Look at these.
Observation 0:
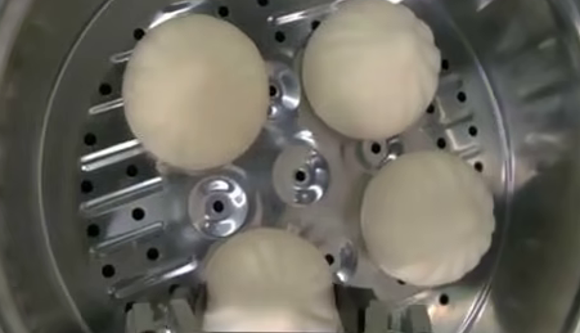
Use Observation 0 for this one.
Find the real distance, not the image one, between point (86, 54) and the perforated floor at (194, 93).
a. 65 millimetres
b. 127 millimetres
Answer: a
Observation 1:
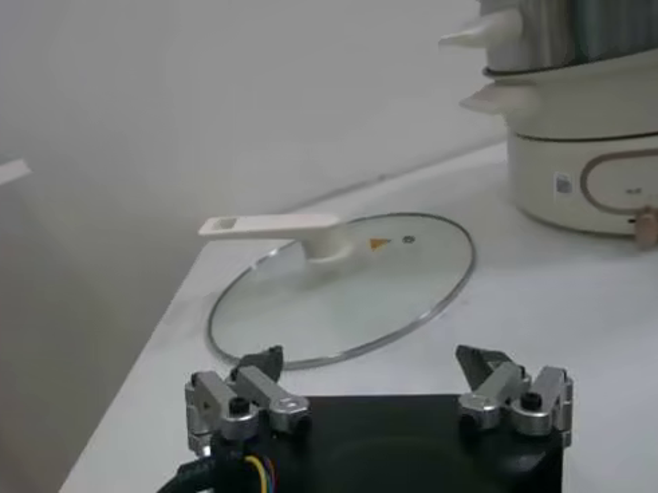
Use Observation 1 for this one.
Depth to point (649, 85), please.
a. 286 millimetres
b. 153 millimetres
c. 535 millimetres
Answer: a
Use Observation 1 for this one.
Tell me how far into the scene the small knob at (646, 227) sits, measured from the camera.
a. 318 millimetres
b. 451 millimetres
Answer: a
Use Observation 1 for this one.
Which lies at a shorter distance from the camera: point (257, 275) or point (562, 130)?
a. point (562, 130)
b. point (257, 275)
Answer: a
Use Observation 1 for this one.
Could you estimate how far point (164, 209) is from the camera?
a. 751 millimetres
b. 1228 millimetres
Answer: a
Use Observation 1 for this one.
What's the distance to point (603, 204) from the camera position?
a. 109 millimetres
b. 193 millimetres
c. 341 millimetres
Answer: c
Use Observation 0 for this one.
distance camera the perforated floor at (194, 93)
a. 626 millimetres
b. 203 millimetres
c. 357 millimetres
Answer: b
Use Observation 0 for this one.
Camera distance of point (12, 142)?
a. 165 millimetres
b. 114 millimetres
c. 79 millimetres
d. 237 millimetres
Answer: a
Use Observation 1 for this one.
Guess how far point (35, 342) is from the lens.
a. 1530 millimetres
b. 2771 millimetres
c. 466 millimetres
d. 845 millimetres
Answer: d
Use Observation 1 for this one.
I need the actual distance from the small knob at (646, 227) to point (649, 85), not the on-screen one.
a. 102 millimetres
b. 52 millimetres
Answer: a
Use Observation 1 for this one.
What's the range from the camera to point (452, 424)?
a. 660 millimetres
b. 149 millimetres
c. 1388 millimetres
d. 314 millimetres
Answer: b
